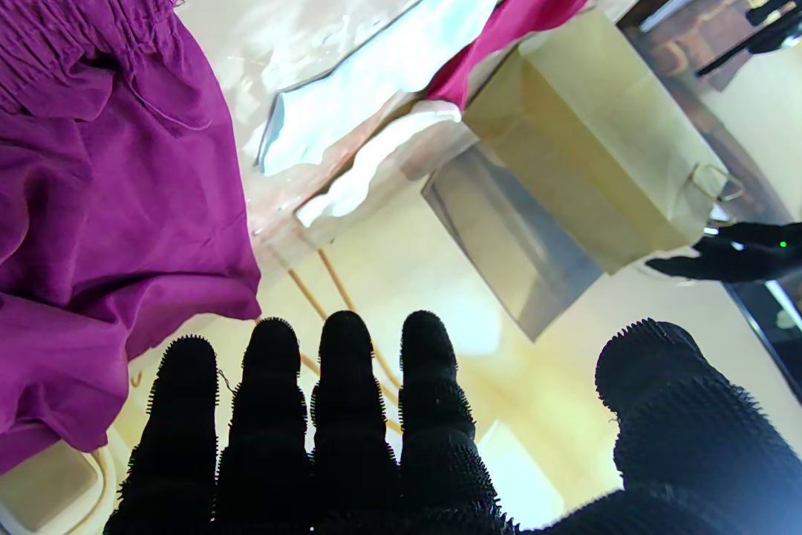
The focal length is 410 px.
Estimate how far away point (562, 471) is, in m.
0.731
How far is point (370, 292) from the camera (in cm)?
71.0
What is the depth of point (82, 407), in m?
0.323
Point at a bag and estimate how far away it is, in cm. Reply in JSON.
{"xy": [575, 114], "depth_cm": 43.4}
